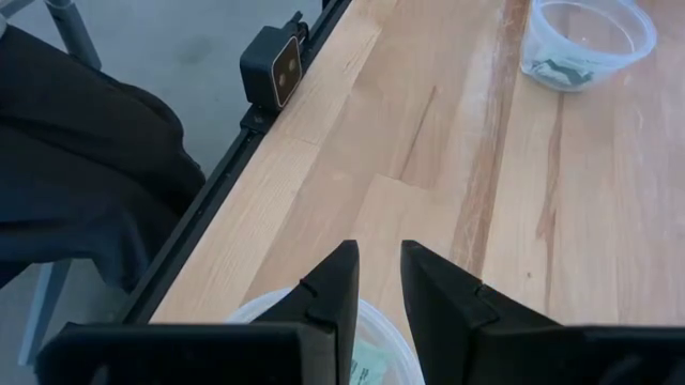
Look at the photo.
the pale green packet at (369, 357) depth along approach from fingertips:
48 millimeters
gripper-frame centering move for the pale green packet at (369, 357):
right: 3 millimeters, then down: 91 millimeters
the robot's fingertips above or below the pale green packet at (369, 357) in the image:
above
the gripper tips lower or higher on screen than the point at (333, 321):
higher
